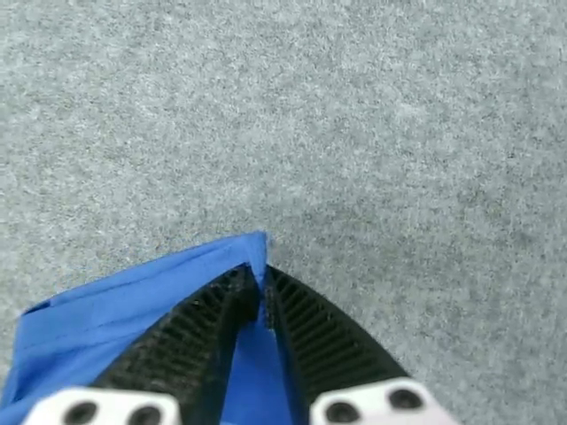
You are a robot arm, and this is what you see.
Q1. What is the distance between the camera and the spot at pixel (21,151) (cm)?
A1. Around 20.5 cm.

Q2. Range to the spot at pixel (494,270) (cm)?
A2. Around 19.2 cm.

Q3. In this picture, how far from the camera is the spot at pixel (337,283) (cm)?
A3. I'd say 19.4 cm.

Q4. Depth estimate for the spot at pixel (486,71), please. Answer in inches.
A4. Close to 7.9 in.

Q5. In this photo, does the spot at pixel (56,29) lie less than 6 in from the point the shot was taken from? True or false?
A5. false

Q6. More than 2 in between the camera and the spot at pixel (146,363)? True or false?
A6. true

